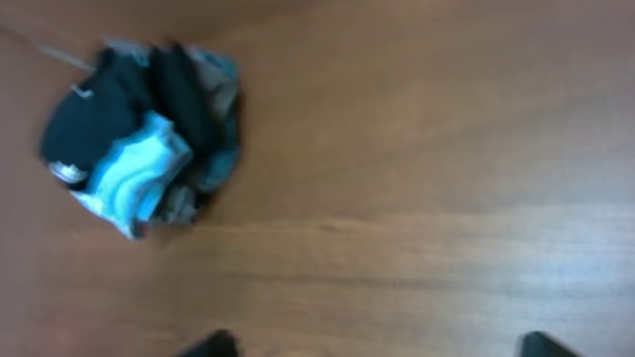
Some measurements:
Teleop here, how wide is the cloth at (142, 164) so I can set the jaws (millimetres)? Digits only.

85

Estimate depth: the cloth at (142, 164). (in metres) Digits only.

0.499

